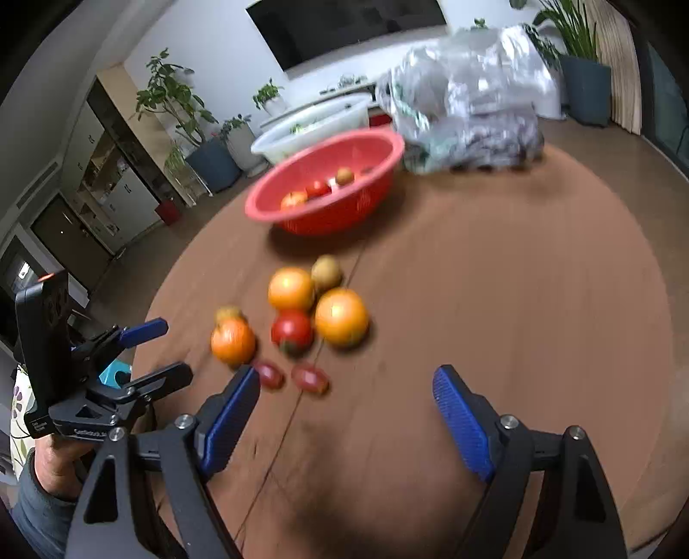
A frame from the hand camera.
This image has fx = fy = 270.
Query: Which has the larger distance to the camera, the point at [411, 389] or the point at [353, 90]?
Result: The point at [353, 90]
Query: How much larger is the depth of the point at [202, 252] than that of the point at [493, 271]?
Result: 224 mm
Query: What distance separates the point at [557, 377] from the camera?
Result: 112 mm
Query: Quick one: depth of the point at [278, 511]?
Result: 123 mm
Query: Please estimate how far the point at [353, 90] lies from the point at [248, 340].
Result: 2004 mm
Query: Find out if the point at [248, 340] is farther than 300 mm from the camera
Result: No
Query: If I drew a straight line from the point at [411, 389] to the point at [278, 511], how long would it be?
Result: 118 mm
